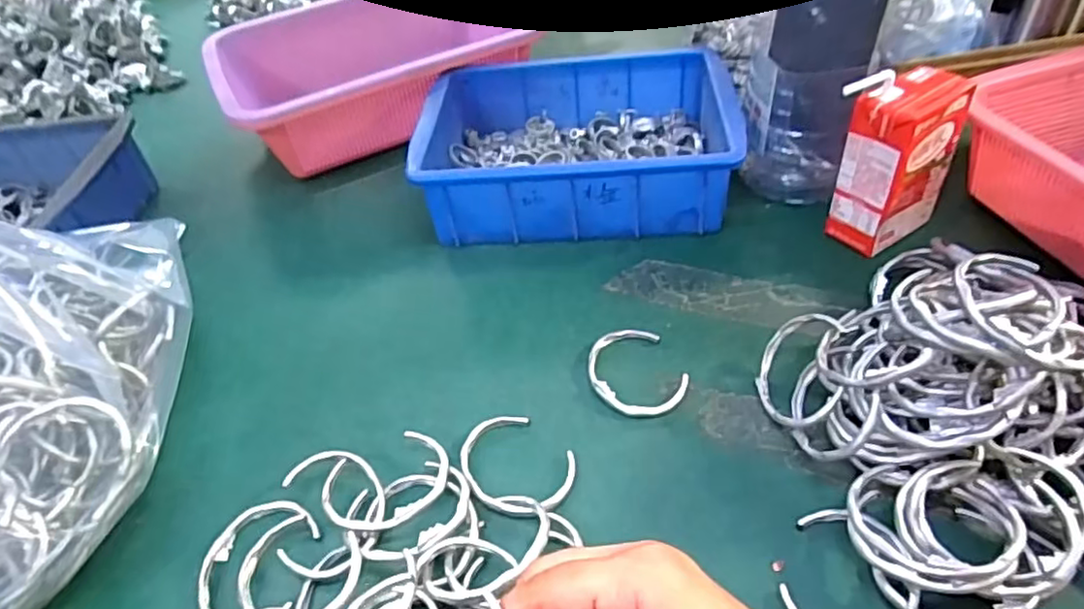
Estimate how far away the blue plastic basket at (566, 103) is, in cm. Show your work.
Opposite edges: (405, 156), (746, 139)
Actual size ≈ 28.3 cm
Size in the image = √((746 − 405)² + (156 − 139)²) = 341 px
Focal length ≈ 640 px
Depth = focal length × actual size / size in the image = 640 × 28.3 / 341 = 53.1 cm
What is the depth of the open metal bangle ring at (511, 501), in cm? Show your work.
Opposite edges: (460, 465), (576, 465)
Actual size ≈ 6.5 cm
Size in the image = 576 − 460 = 116 px
Depth = focal length × actual size / size in the image = 640 × 6.5 / 116 = 35.9 cm
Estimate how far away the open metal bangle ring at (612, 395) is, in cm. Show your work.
Opposite edges: (587, 374), (689, 374)
Actual size ≈ 6.4 cm
Size in the image = 689 − 587 = 102 px
Depth = focal length × actual size / size in the image = 640 × 6.4 / 102 = 40.2 cm
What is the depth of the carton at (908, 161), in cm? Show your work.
Opposite edges: (916, 67), (868, 256)
Actual size ≈ 13.3 cm
Size in the image = √((916 − 868)² + (256 − 67)²) = 195 px
Depth = focal length × actual size / size in the image = 640 × 13.3 / 195 = 43.7 cm
